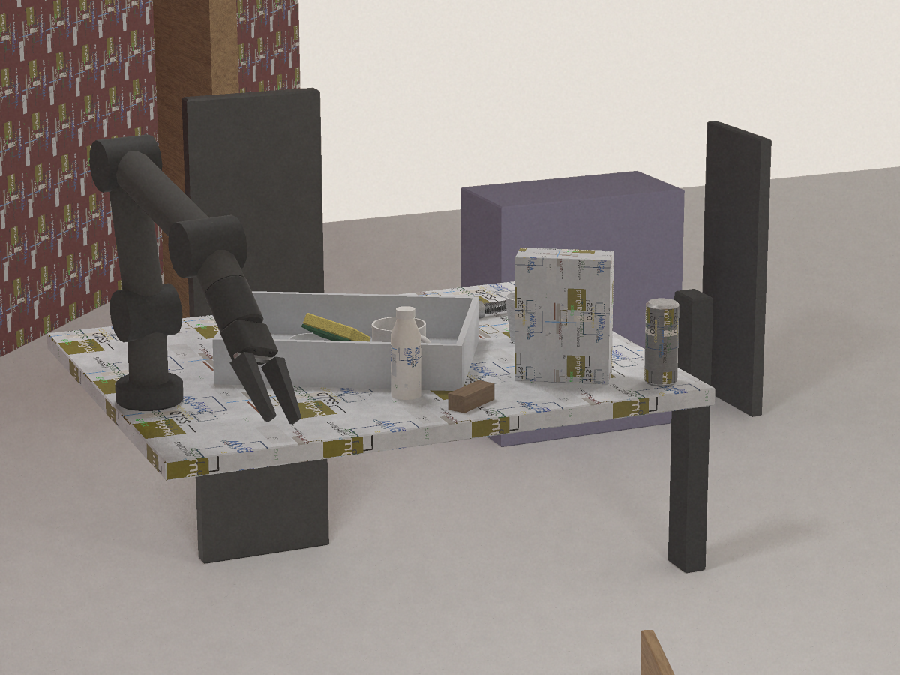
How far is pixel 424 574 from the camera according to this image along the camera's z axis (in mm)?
5104

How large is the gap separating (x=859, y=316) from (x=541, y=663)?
2843 millimetres

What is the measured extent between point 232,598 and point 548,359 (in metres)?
1.557

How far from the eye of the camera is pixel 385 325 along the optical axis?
3.739 m

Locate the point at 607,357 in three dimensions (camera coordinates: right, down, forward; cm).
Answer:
(25.1, 3.2, 364.3)

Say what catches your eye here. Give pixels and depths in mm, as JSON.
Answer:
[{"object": "box", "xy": [563, 315], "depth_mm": 3635}, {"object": "bottle", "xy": [406, 355], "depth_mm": 3562}]

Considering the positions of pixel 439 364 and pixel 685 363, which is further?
pixel 685 363

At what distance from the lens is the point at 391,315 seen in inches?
153.77

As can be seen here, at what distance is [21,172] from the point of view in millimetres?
6773

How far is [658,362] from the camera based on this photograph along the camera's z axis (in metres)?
3.629

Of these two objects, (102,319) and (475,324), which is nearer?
(475,324)

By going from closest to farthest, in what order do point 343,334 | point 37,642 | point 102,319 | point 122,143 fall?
point 122,143, point 343,334, point 37,642, point 102,319

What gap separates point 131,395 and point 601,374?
0.745m

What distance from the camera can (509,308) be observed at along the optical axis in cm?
387.1

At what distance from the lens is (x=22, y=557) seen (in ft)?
17.103

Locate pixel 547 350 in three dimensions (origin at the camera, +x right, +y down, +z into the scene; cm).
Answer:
(15.5, 2.1, 365.5)

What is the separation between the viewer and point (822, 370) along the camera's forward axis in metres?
6.596

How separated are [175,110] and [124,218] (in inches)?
113.71
